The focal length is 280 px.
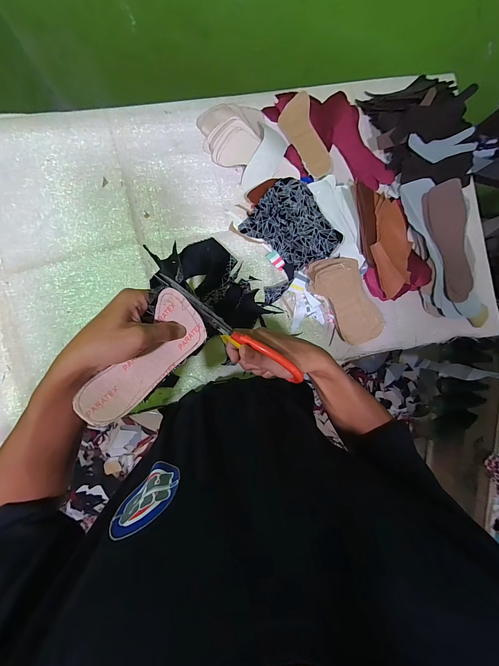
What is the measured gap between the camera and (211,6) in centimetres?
73.0

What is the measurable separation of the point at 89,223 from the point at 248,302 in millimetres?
347

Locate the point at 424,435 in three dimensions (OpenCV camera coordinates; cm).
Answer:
(81.5, 47.8, 129.5)

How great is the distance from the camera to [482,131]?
103.6 cm

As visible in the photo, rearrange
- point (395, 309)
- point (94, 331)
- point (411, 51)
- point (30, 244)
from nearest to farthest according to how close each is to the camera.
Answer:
point (94, 331)
point (30, 244)
point (395, 309)
point (411, 51)

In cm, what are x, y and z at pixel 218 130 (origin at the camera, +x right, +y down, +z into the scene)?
(-6.1, -40.5, 55.5)

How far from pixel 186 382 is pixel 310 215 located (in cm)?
41.7

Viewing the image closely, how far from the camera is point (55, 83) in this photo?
99.8cm

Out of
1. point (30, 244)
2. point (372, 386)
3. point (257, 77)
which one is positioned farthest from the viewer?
point (372, 386)

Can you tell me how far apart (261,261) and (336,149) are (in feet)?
0.967

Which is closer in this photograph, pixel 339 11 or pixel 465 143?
pixel 465 143

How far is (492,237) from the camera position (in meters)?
0.949

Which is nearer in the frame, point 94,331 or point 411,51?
point 94,331

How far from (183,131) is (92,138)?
0.176m

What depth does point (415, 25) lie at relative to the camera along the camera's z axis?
683 millimetres

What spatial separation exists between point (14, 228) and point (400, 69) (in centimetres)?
103.4

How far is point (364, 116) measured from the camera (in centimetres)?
61.1

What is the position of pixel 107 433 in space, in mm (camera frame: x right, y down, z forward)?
(-621, 439, 1216)

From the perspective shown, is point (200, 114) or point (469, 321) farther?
point (469, 321)

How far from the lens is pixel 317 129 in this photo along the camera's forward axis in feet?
1.905

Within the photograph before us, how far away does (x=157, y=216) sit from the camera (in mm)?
562

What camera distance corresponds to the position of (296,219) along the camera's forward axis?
54.6cm

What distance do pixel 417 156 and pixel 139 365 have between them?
669 mm
